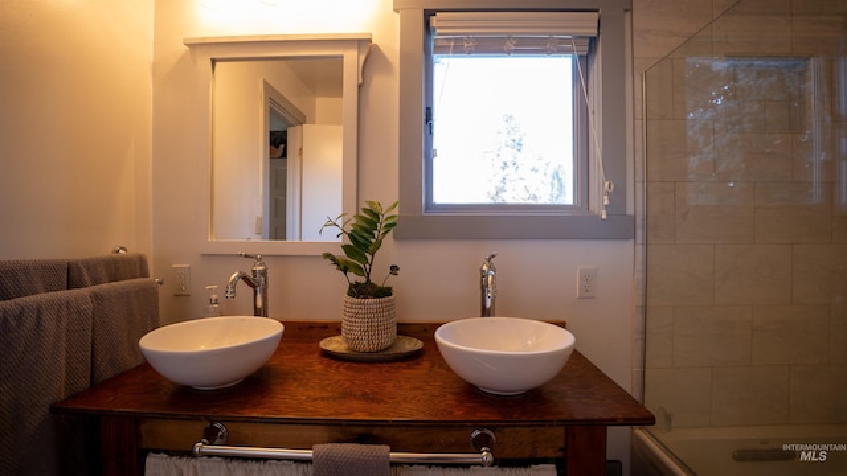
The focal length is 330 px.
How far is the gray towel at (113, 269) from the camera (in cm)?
94.6
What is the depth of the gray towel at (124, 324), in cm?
89.3
